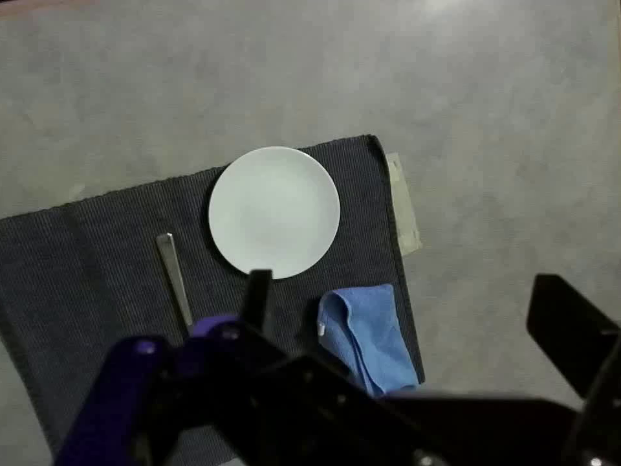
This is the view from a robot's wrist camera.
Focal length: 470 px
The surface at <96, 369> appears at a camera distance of 492 mm.
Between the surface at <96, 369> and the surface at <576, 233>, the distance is 607 mm.
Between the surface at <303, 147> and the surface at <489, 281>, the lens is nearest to the surface at <303, 147>.
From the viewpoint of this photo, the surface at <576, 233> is 628 mm away.
